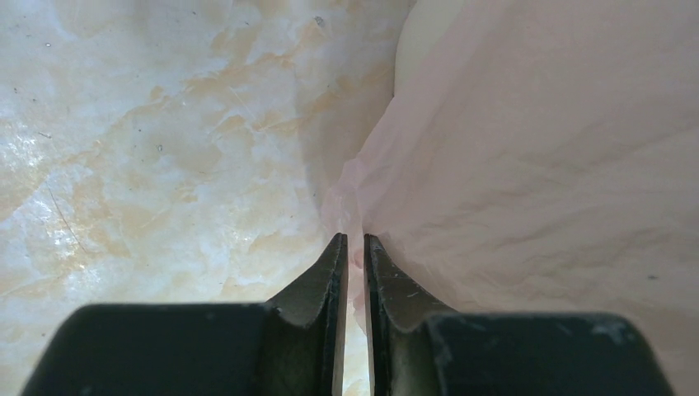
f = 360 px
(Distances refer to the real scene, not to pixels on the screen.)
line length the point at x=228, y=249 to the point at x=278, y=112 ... 83 millimeters.
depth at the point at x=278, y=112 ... 190 millimeters.
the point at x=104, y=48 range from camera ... 154 millimeters.
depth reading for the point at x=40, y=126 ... 154 millimeters.
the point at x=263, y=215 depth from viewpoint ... 205 millimeters.
